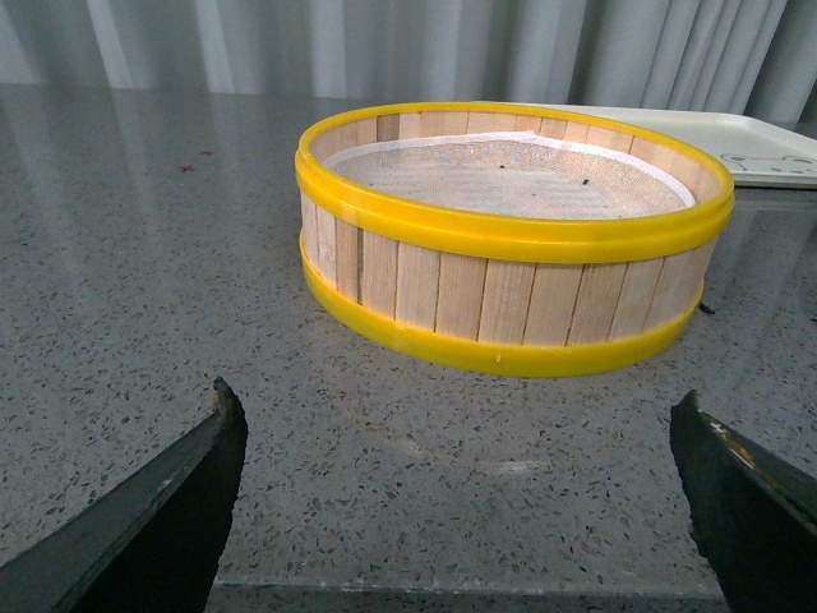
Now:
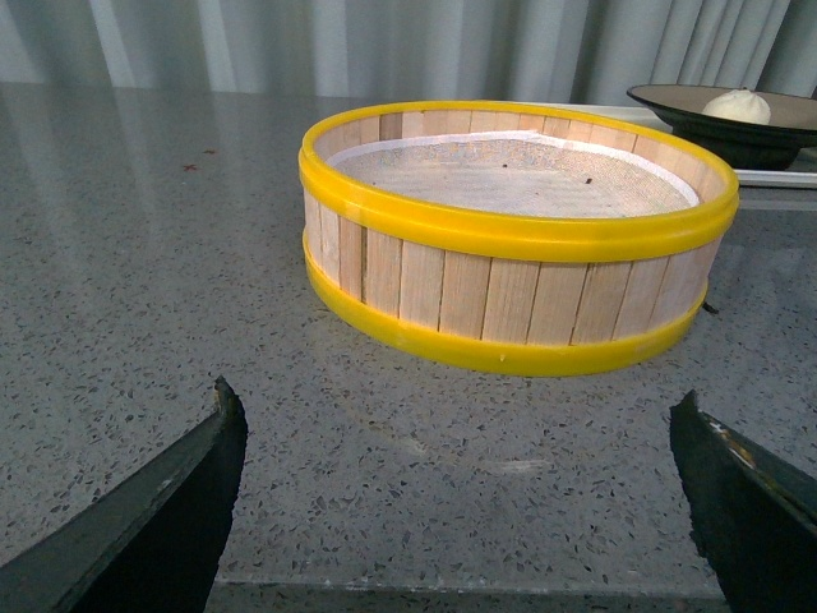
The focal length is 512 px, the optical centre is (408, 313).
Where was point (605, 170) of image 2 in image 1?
[602, 171]
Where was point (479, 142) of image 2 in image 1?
[476, 143]
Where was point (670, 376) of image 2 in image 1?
[666, 376]
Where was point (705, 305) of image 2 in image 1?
[701, 306]
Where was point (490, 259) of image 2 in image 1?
[486, 261]
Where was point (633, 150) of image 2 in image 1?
[630, 150]
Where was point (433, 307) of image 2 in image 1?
[429, 308]
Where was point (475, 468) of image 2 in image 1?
[471, 469]
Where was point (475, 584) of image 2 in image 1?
[470, 585]
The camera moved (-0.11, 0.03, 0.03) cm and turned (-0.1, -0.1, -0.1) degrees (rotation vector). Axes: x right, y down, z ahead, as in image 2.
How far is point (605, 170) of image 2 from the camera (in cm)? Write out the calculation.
Same point in image 1: (602, 171)
Lens distortion: small
With the camera's turn undone = (602, 171) rotated by (0.1, 0.1, 0.1) degrees = (603, 170)
Disparity in x = 603 - 605 = -2 px, too small to triangulate
Estimated depth: about 33.8 cm
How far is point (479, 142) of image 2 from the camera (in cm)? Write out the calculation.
Same point in image 1: (476, 143)
Lens distortion: small
With the camera's turn undone = (476, 143) rotated by (0.1, 0.1, 0.1) degrees = (477, 142)
Disparity in x = 477 - 479 = -2 px, too small to triangulate
Estimated depth: about 36.8 cm
